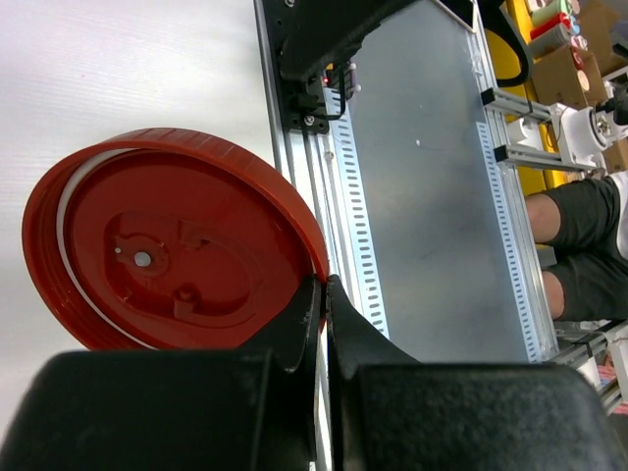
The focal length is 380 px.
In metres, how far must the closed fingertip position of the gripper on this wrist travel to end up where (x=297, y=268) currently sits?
0.011

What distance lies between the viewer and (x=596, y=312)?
909 millimetres

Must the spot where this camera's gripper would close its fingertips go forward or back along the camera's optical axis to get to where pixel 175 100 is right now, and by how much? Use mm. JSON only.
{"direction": "forward", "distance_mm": 259}

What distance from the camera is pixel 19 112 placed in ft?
1.057

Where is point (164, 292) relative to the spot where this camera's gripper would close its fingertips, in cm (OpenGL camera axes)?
(-6.8, -0.5, -1.5)

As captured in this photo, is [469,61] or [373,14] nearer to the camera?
[373,14]

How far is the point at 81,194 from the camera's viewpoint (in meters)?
0.145

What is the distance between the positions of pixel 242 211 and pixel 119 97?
0.315 meters

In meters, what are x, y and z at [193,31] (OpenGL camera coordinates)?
(-0.145, 0.236, -0.439)

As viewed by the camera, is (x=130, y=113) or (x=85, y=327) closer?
(x=85, y=327)

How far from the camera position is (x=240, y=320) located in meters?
0.164

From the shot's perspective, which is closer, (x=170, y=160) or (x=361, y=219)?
(x=170, y=160)

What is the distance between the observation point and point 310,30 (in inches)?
6.35

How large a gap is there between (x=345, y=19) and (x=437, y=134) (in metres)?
0.579

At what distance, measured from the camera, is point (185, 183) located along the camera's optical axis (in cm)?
13.7

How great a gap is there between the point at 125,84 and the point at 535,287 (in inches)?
31.52

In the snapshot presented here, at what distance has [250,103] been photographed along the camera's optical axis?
46.5 centimetres

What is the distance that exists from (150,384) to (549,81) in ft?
8.971

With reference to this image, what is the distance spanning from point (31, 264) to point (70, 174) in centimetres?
4.3

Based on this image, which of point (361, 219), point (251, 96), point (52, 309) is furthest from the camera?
point (361, 219)

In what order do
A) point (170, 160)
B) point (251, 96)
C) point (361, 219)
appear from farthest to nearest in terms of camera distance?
1. point (361, 219)
2. point (251, 96)
3. point (170, 160)

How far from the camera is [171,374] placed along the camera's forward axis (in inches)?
1.32

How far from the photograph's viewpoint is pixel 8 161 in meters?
0.311

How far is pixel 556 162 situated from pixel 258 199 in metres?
1.004

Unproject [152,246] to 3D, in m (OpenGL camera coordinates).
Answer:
(-0.066, -0.004, -0.152)

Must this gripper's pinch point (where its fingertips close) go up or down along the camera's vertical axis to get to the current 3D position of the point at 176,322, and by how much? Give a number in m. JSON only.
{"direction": "down", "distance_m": 0.019}

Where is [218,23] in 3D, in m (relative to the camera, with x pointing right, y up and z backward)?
(-0.122, 0.259, -0.461)
